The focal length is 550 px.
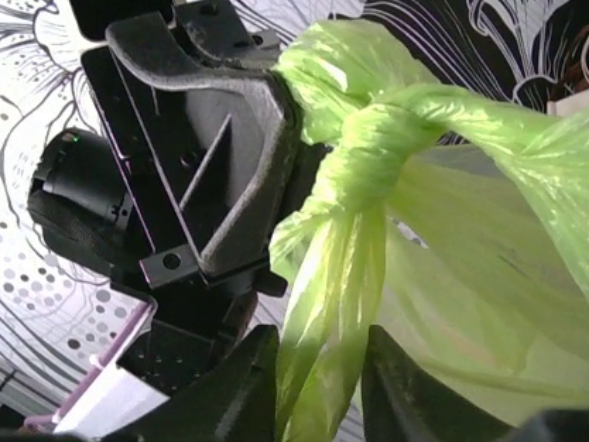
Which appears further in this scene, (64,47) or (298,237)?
(64,47)

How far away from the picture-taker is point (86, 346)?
2.504 ft

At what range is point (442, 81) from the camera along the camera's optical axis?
73.6 cm

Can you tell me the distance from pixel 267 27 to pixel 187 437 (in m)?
0.68

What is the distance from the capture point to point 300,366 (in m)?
0.13

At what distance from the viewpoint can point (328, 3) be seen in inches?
27.67

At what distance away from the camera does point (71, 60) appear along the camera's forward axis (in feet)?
2.27

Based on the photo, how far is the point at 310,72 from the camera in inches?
5.95

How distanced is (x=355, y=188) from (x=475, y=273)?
53 mm

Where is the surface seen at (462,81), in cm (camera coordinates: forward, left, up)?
(73.7, -22.4, 18.5)

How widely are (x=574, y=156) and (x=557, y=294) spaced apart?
52mm

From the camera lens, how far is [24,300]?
74.3cm

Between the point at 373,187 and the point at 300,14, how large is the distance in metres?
0.62

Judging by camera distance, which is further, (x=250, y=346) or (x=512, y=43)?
(x=512, y=43)

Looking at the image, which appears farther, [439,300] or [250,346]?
[439,300]

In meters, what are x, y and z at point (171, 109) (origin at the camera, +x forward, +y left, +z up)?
(0.208, 0.045, 0.041)

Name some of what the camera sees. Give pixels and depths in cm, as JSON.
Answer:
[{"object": "knot", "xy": [372, 144], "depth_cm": 13.2}]

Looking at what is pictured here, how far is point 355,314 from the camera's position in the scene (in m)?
0.14
